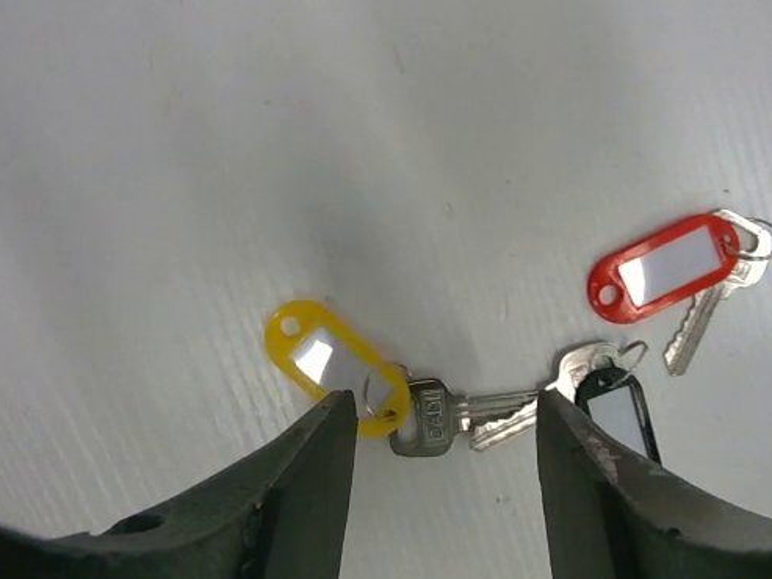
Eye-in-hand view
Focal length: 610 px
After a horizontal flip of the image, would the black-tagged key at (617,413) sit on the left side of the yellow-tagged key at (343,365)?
yes
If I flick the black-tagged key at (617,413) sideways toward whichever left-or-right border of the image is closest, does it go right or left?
right
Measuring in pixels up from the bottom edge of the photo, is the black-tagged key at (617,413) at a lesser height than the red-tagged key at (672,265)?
yes
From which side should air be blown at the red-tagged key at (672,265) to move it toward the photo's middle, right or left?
right
